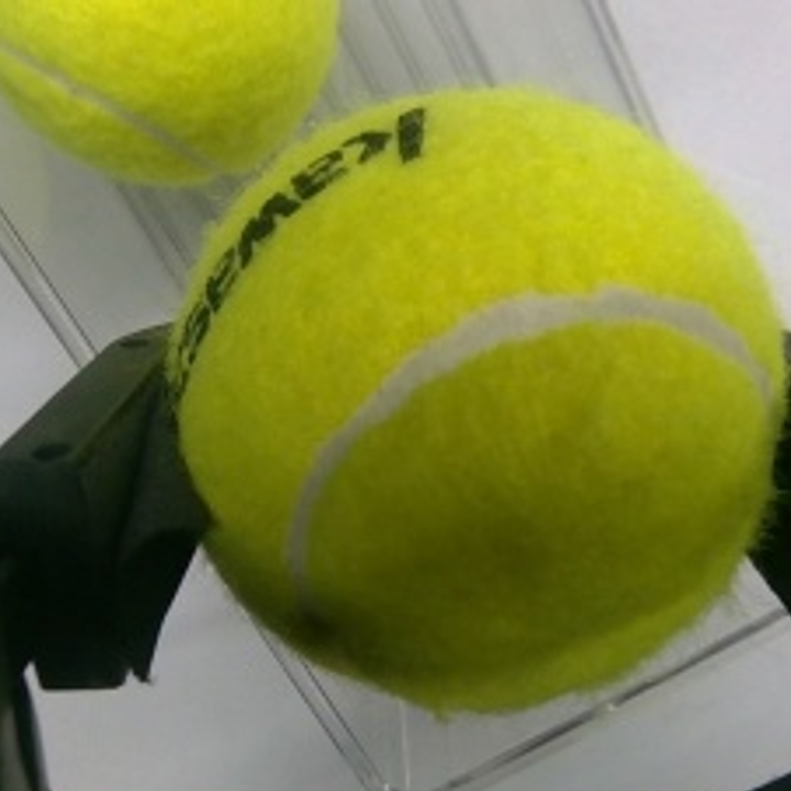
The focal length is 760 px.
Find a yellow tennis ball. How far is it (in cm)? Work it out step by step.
Pixel: (166, 85)
Edges: (1, 92), (316, 92)
Apparent size = 316 - 1 = 315 px
Real size ≈ 5.3 cm
Distance = focal length × real size / apparent size = 760 × 5.3 / 315 = 12.8 cm
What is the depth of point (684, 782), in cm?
24.4
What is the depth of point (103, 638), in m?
0.078
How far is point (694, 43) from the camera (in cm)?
18.7
